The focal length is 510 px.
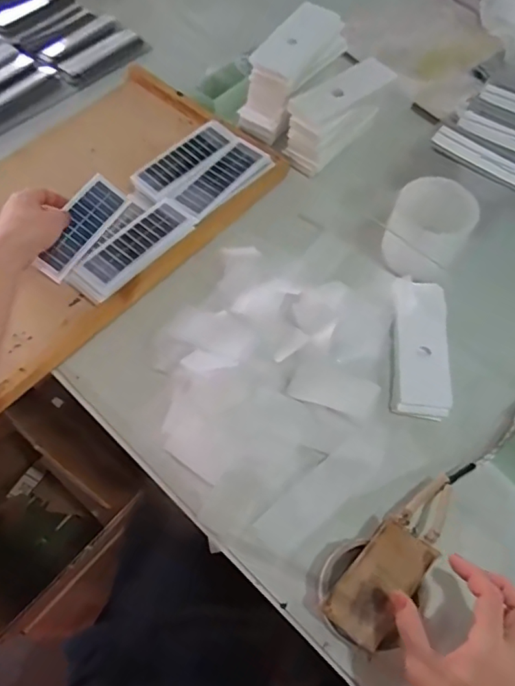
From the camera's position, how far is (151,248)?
59.4 cm

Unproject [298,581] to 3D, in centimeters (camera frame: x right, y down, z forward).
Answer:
(3.8, 21.9, 46.3)

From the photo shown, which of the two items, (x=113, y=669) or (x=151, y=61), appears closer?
(x=113, y=669)

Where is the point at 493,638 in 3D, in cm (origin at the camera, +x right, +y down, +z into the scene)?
(17.1, 21.4, 36.1)

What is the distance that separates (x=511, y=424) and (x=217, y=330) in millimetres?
320

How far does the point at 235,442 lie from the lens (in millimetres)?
495

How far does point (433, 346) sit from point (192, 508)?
0.30 meters

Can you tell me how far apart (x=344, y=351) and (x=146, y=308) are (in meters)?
0.23

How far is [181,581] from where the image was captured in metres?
0.58

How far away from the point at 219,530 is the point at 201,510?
26 mm

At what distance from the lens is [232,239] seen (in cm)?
62.8

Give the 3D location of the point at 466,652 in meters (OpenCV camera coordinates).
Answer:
(0.149, 0.221, 0.356)

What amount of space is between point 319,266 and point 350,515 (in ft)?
0.94

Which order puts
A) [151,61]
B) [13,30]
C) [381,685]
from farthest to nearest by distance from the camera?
[151,61] → [13,30] → [381,685]

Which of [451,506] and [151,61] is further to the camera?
[151,61]

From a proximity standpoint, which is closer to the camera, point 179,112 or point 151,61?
point 179,112

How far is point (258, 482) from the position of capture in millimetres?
490

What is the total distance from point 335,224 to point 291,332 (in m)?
0.18

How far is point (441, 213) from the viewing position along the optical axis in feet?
1.86

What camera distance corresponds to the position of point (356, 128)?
70.8 centimetres

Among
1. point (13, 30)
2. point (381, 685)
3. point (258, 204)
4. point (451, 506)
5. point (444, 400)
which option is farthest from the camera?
point (13, 30)

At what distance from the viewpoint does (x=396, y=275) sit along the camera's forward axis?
602 millimetres

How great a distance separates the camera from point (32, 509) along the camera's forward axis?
3.120ft
